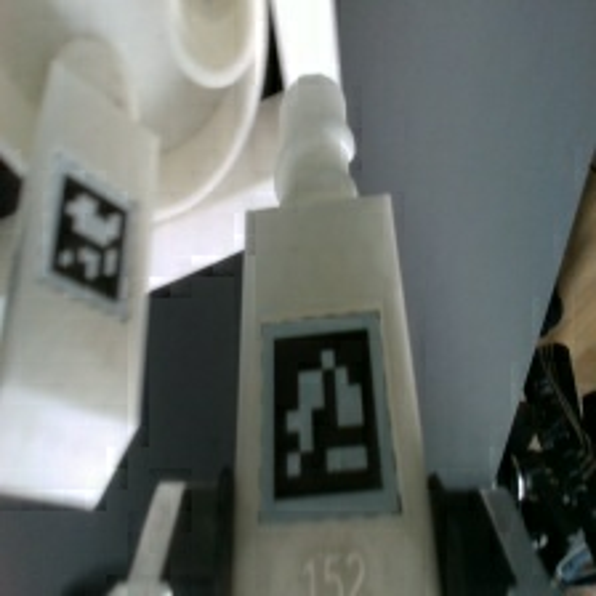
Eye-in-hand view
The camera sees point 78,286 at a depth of 12.7 centimetres.
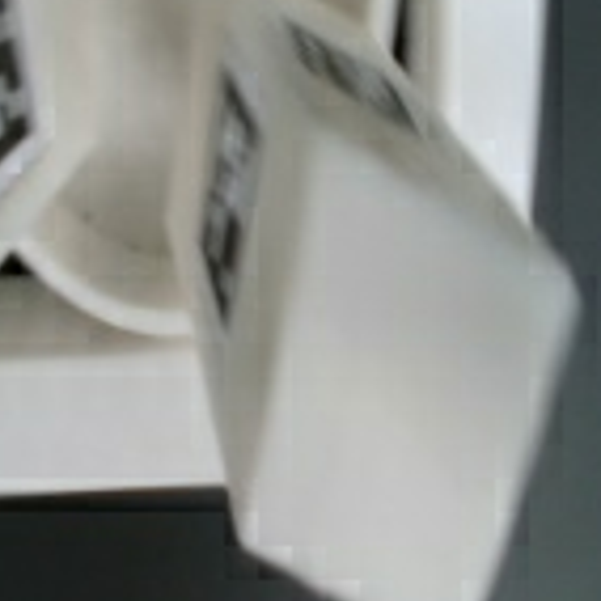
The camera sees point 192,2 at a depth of 15.7 centimetres.
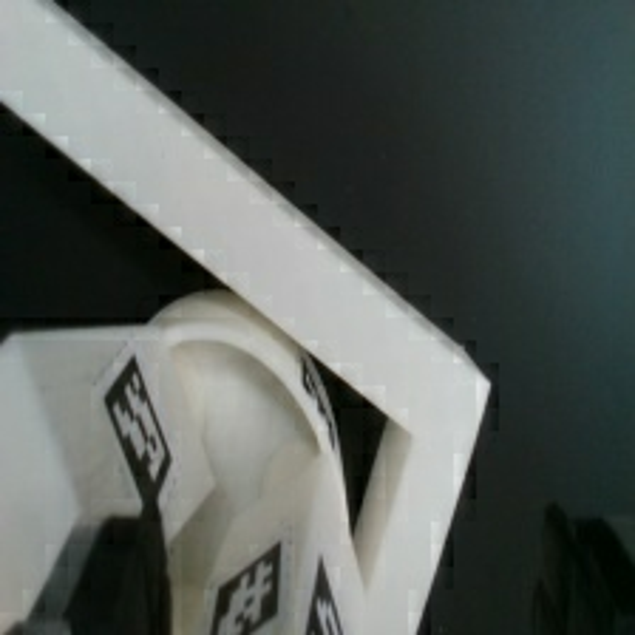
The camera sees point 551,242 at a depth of 17.3 centimetres.
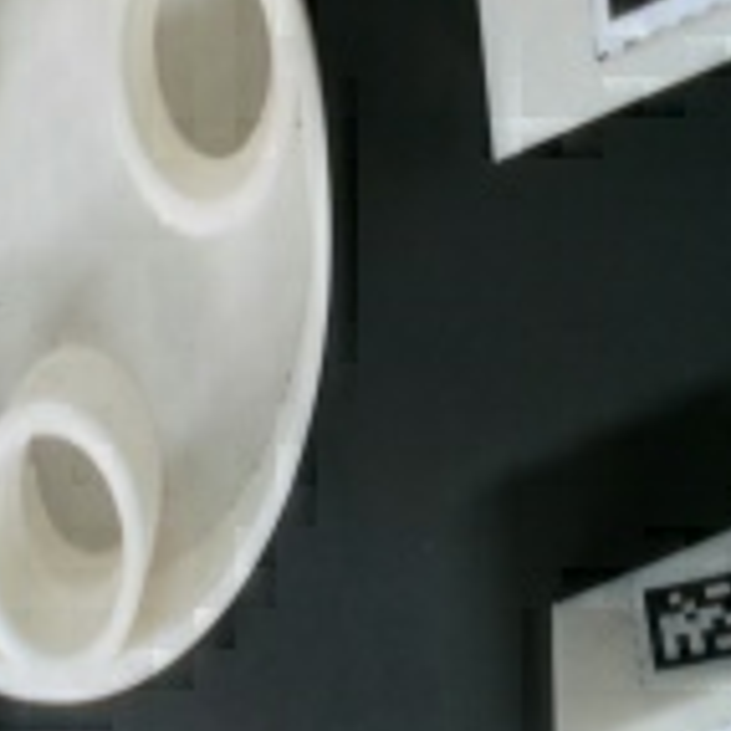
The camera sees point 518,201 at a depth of 17.5 centimetres.
